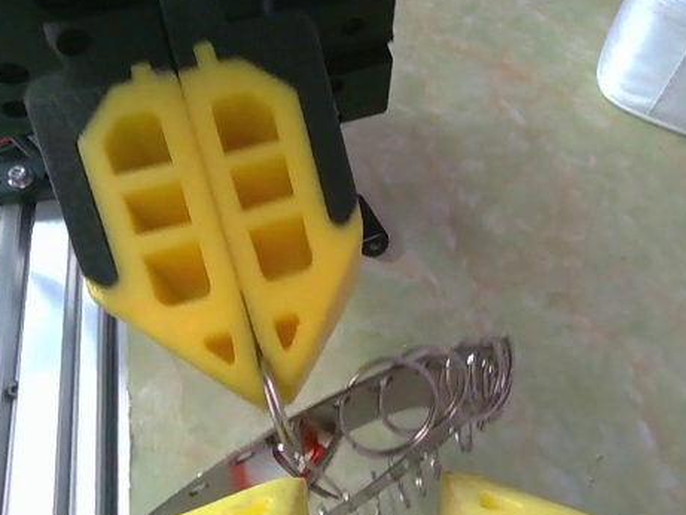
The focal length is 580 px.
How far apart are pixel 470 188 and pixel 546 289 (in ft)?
0.274

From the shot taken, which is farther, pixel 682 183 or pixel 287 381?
pixel 682 183

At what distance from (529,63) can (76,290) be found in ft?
1.174

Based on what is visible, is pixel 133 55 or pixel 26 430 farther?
pixel 26 430

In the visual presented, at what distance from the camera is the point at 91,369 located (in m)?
0.302

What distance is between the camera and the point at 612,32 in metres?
0.420

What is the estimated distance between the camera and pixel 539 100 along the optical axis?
1.388ft

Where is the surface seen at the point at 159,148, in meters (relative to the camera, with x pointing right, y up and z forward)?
(-0.034, 0.020, 0.109)

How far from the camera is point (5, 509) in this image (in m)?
0.264

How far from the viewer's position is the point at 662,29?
0.367m

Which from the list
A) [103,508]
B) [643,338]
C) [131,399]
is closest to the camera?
[103,508]

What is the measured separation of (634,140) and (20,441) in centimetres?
42.0

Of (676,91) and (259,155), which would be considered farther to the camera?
(676,91)

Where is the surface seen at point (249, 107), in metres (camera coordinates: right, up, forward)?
(-0.017, 0.027, 0.107)

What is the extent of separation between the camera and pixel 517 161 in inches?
15.34

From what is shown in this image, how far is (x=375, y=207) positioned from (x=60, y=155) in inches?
10.65

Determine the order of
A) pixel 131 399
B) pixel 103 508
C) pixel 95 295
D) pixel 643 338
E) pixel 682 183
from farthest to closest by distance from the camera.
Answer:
1. pixel 682 183
2. pixel 643 338
3. pixel 131 399
4. pixel 103 508
5. pixel 95 295

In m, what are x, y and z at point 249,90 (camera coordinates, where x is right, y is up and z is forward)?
(-0.017, 0.030, 0.104)

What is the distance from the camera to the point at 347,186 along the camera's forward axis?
10.8cm

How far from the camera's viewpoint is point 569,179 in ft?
1.255

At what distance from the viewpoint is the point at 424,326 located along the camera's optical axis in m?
0.319

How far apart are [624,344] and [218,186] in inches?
11.21

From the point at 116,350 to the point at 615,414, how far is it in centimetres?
26.4
